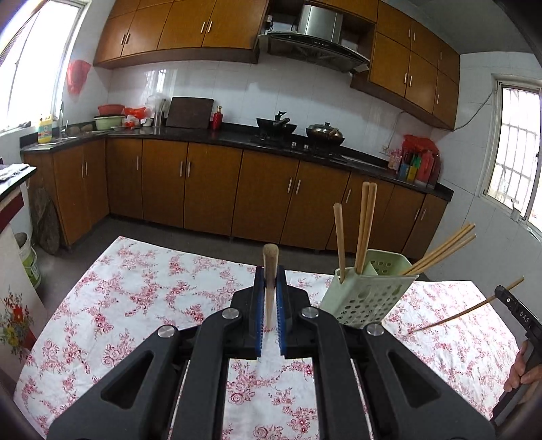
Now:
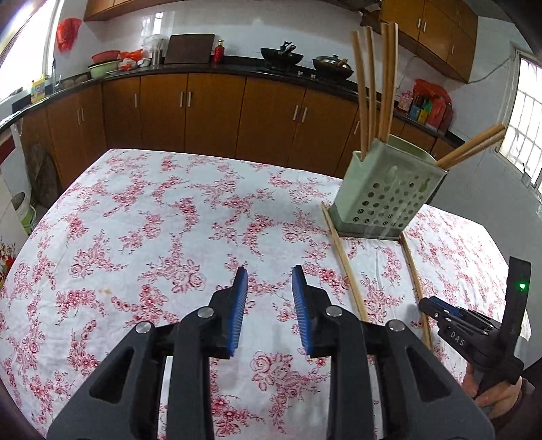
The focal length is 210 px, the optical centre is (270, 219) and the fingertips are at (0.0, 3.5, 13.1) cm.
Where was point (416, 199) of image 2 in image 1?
[390, 301]
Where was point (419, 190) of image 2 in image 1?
[393, 294]
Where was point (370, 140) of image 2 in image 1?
[347, 269]
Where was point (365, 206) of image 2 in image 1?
[343, 314]
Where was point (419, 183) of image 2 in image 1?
[391, 290]
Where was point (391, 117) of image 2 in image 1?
[365, 252]
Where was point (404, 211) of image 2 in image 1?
[380, 310]
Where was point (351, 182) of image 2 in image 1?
[332, 294]
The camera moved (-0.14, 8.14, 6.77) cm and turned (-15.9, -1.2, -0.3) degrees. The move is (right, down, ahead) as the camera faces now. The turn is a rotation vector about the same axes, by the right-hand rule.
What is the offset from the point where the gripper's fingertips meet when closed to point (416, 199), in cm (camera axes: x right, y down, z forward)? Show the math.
In image 1: (390, 301)
Lens distortion: too large to triangulate
Depth by eye ≈ 24.4 cm
Right of the camera ≈ 20.9 cm
Down from the camera ≈ -2.9 cm
Offset = (right, down, depth) - fingertips = (20.9, -2.9, 24.4) - (0.0, 3.5, 13.1) = (20.9, -6.4, 11.3) cm
Between the fingers? no
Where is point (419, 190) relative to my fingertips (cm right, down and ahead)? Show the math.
In image 1: (393, 294)
Lens distortion: too large to triangulate
Depth by eye ≈ 23.2 cm
Right of the camera ≈ 20.6 cm
Down from the camera ≈ -4.0 cm
Offset = (right, down, depth) - fingertips = (20.6, -4.0, 23.2) - (0.0, 3.5, 13.1) = (20.6, -7.5, 10.1) cm
Between the fingers? no
